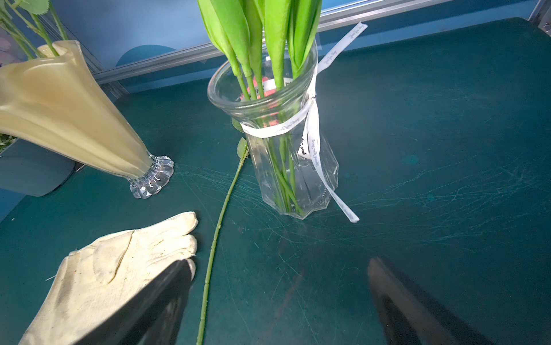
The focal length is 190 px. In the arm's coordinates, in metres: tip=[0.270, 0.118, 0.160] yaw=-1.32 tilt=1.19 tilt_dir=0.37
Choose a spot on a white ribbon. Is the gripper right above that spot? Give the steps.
White ribbon: pixel (308, 151)
Going straight down, the gripper lands at: (316, 311)
Offset right in the image ≈ 0.021 m (measured parallel to the ground, though from here the point appears left of the landing spot)
Offset up in the image ≈ 0.102 m
Image right, in the arm's axes = (cos(yaw), sin(yaw)) = (cos(-1.32), sin(-1.32)) = (0.248, -0.969)
Image up, in the arm's axes = (-sin(yaw), cos(yaw)) = (0.969, 0.248)
Move = offset right × image right + offset up × image up = 0.021 × (0.248, -0.969) + 0.102 × (0.969, 0.248) = (0.104, 0.005) m
Goal = tip + move = (0.270, 0.118) + (0.104, 0.005) = (0.374, 0.123) m
Length of the move = √(0.104² + 0.005²) = 0.104 m
Lined up (within 0.02 m)? 0.104 ≥ 0.02, so no
